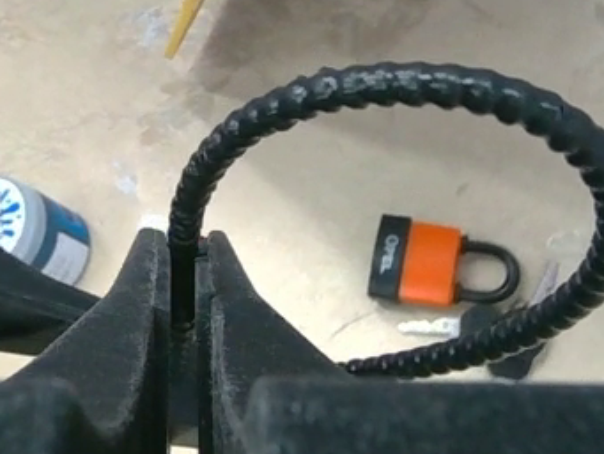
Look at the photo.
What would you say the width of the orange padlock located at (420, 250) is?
About 1.6 in

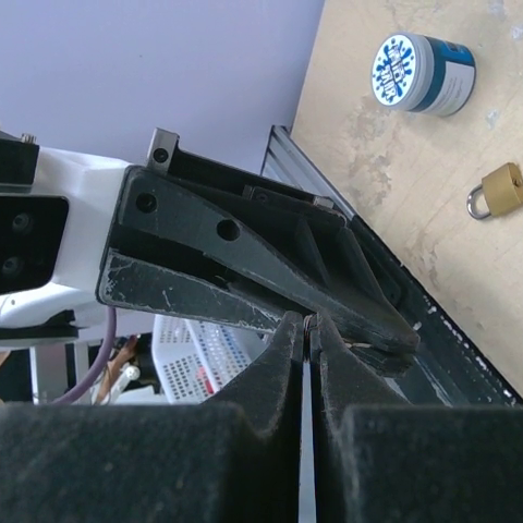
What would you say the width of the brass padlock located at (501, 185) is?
About 1.5 in

